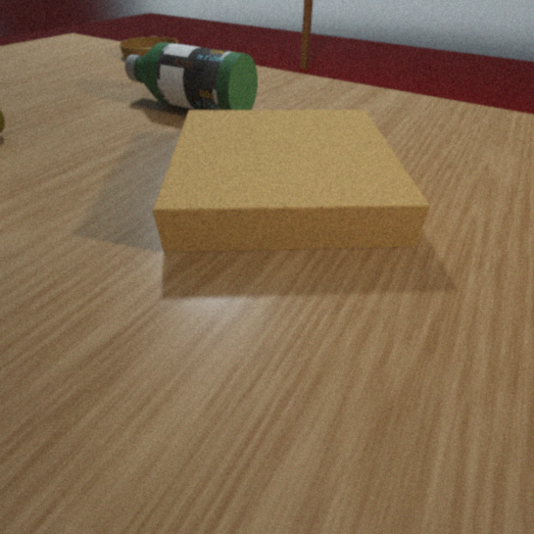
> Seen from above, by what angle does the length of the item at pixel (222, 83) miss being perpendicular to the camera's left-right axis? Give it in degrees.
63
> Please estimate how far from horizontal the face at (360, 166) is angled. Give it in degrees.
0
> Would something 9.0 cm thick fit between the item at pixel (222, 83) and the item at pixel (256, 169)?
no
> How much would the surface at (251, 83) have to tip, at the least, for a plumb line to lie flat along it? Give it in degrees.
0
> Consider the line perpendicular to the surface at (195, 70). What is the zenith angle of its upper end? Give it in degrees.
56
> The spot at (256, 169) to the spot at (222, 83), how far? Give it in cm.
17.1
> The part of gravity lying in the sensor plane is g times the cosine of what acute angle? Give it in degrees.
43
